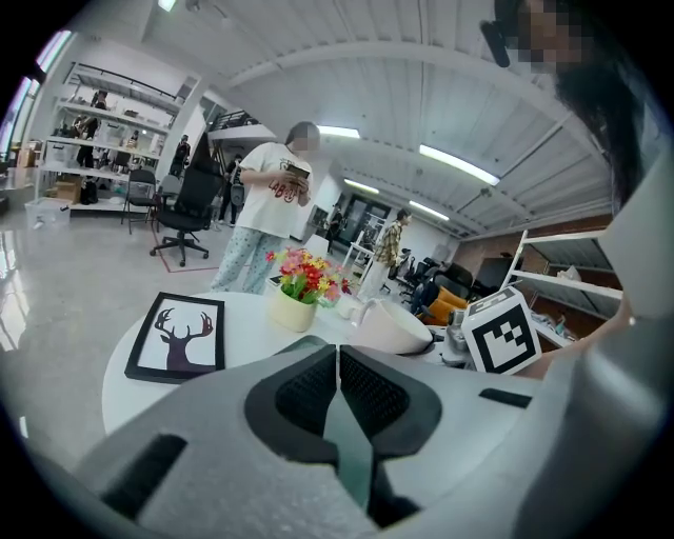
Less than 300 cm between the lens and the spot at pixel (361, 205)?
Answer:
no
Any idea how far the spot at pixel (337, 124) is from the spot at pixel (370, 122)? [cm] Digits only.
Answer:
76
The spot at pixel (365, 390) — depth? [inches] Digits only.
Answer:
3
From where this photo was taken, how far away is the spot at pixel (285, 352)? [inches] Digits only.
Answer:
11
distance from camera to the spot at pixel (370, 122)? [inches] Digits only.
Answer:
84
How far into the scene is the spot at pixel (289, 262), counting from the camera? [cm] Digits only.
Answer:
30
